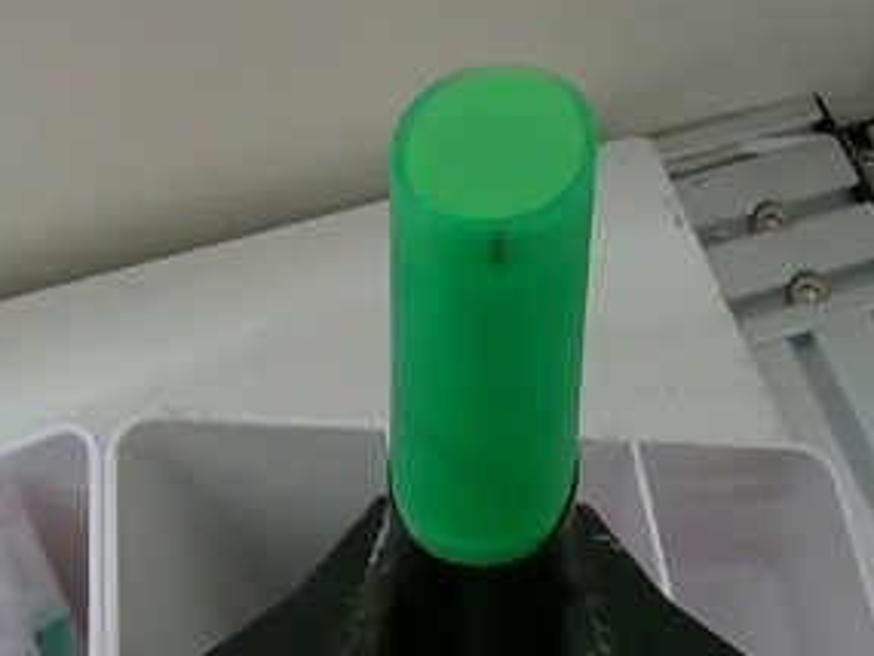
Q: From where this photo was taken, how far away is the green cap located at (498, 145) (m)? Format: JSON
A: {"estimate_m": 0.089}
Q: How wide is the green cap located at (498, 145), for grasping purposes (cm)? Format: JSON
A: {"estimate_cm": 1.4}
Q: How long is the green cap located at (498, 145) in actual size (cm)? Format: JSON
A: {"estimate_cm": 4.1}
